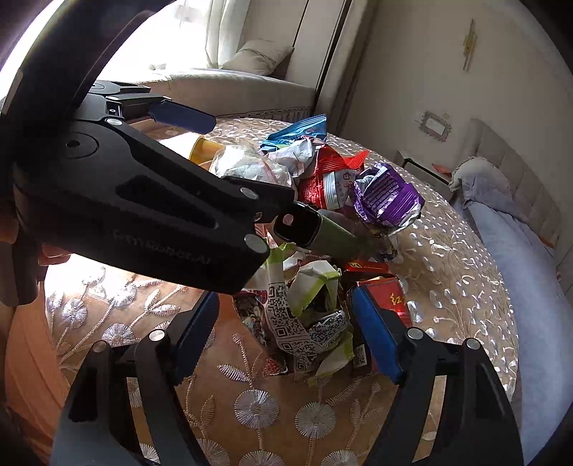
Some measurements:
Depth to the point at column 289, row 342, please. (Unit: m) 0.084
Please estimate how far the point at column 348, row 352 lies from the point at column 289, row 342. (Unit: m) 0.038
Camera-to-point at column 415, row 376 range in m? 0.051
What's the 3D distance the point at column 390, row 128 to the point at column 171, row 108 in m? 1.860
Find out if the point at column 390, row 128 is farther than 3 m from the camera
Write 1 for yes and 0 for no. 0
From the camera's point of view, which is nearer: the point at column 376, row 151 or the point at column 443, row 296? point at column 443, row 296
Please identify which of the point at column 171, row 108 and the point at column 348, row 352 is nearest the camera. point at column 348, row 352
